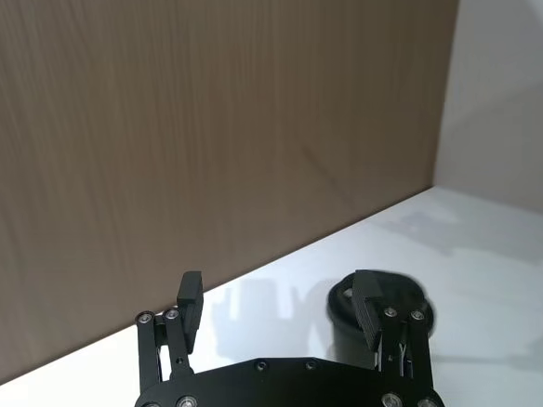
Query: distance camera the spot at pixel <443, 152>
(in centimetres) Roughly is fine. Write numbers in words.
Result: seventy-eight centimetres
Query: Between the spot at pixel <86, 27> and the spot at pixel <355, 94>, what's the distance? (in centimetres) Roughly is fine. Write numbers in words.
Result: thirty-nine centimetres
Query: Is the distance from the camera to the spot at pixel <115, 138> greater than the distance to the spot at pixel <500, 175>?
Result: no
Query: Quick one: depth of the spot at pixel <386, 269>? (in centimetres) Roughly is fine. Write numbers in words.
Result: fifty-three centimetres
